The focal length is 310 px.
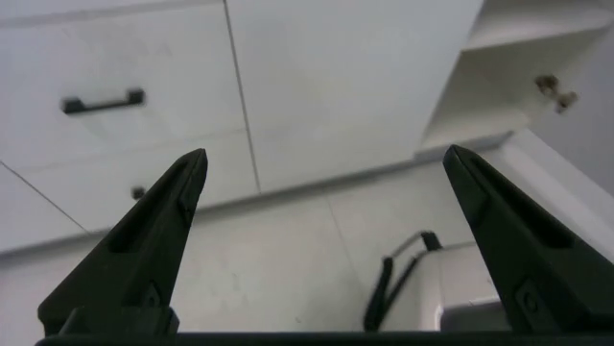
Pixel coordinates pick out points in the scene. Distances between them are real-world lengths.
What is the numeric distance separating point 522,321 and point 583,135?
2.978 ft

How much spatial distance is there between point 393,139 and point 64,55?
594 mm

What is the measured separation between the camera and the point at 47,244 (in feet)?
2.480

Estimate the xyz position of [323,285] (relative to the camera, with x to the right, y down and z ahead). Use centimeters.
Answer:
(4.2, 24.5, 71.1)

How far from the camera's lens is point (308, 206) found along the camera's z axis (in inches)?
32.53

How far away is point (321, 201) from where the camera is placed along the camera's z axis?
2.739 ft

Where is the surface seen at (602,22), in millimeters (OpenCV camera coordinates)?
(605, -315, 629)

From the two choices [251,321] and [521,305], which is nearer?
[521,305]

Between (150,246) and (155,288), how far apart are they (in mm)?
12

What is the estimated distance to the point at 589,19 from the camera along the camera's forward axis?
2.047 feet

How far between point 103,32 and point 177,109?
13.7 centimetres

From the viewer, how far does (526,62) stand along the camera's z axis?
81.3 cm

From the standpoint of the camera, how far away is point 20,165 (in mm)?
498

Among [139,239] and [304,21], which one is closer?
[139,239]

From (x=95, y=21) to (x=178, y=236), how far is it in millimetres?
388

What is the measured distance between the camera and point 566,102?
750 millimetres

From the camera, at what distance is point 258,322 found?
26.09 inches

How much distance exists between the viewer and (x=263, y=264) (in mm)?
736

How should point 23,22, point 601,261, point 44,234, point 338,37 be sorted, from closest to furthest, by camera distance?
point 601,261, point 23,22, point 338,37, point 44,234

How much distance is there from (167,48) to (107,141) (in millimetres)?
200

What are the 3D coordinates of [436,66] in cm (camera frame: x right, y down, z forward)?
(23.9, -20.1, 56.5)

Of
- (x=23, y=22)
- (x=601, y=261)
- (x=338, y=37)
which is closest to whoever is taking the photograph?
(x=601, y=261)

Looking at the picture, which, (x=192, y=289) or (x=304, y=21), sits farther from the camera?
(x=192, y=289)
